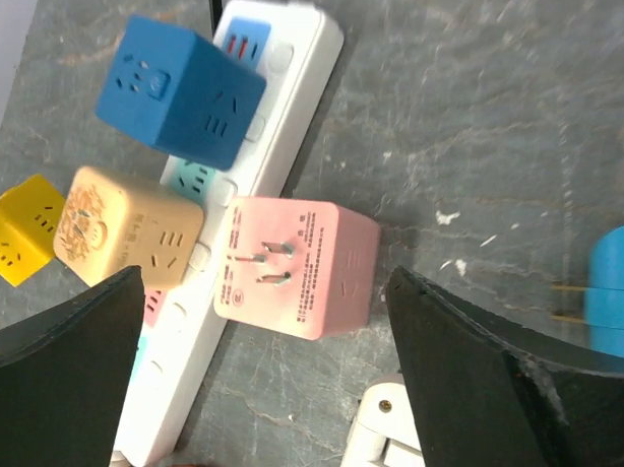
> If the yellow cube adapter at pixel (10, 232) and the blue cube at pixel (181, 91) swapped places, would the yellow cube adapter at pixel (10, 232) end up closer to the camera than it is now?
Yes
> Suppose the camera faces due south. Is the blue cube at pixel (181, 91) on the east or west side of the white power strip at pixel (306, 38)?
East
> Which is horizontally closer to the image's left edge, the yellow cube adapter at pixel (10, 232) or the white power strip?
The yellow cube adapter
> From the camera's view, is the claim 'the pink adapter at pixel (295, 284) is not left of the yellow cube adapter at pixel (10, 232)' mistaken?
No
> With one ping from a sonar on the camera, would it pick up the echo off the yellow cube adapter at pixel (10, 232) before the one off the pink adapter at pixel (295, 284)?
No
